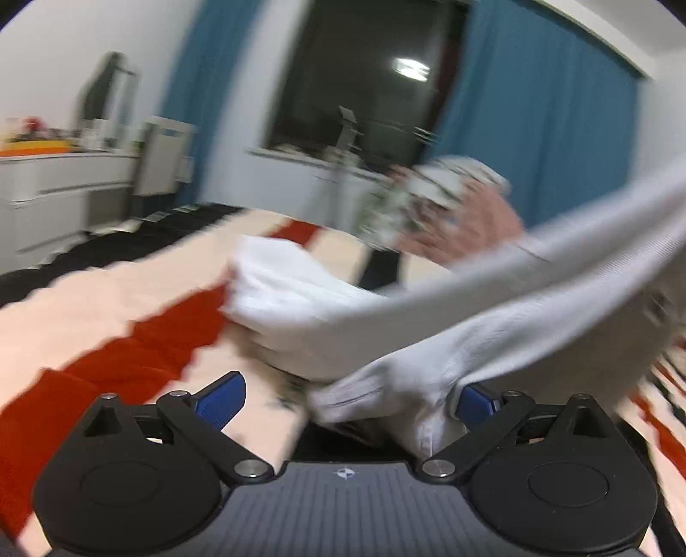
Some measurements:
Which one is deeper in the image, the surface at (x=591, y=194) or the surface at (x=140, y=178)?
The surface at (x=591, y=194)
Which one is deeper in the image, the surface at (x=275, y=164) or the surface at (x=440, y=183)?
The surface at (x=275, y=164)
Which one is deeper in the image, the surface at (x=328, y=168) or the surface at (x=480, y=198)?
The surface at (x=328, y=168)
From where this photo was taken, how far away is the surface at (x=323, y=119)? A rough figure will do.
Approx. 6 feet
